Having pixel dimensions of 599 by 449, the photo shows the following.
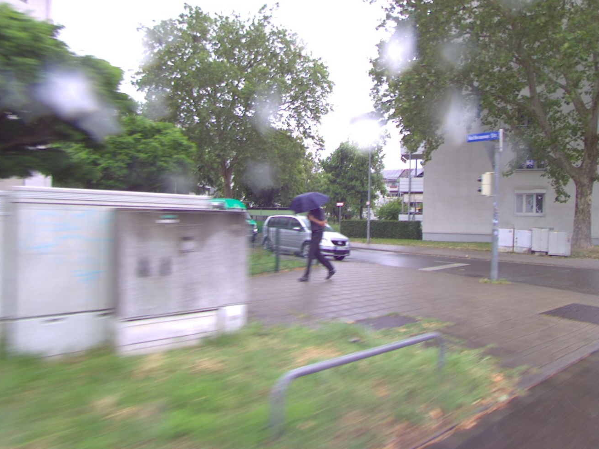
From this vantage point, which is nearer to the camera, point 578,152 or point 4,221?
point 4,221

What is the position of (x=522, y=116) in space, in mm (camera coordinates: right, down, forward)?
(11502, -5339, 23085)

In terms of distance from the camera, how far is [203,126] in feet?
116

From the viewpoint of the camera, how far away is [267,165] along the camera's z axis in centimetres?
3675

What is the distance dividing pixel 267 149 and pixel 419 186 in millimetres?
12856

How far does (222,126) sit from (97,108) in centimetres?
2916

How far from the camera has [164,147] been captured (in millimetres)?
17028

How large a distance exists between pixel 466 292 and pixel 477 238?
2143 cm

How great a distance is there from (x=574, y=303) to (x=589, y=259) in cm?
1135

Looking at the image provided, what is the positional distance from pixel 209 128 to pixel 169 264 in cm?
3194

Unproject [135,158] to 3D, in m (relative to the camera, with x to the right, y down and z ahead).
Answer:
(-6.17, -2.37, 17.06)

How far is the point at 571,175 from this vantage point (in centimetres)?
2275

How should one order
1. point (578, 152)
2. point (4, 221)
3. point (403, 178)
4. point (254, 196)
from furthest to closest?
point (254, 196) > point (403, 178) > point (578, 152) > point (4, 221)

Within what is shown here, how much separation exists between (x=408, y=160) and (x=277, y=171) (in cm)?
1096

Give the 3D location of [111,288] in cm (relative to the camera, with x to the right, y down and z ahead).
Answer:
(-199, 65, 481)

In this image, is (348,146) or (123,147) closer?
(123,147)

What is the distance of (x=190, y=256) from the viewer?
4.92m

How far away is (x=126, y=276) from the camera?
451cm

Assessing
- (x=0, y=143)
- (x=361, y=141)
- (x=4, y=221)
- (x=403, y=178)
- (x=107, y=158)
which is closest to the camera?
(x=4, y=221)

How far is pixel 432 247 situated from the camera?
75.9 ft

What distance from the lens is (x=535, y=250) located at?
20.0 m

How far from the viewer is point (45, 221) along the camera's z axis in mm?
4429
